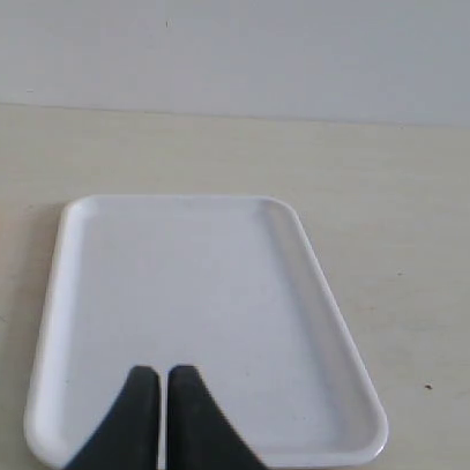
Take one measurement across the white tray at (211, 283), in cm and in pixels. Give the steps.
True span ≈ 19.9 cm
Edge pixels: (40, 331), (347, 331)
Span in pixels = 347 - 40 = 307 px
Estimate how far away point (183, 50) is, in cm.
62.1
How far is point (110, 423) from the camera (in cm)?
9.1
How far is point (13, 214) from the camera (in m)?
0.479
